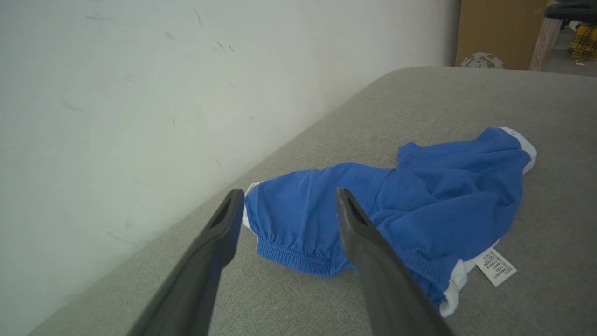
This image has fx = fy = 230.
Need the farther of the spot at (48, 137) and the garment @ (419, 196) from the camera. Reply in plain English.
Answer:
the spot at (48, 137)
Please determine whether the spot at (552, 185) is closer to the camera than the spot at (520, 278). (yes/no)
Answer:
No.
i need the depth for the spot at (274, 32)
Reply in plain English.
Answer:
About 50.8 cm from the camera.
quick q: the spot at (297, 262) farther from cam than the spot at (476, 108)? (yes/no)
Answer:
No.
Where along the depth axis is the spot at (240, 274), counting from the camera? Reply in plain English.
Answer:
25.9 cm or so.
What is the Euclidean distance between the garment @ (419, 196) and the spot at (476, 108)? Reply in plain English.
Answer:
Just about 26.6 cm.
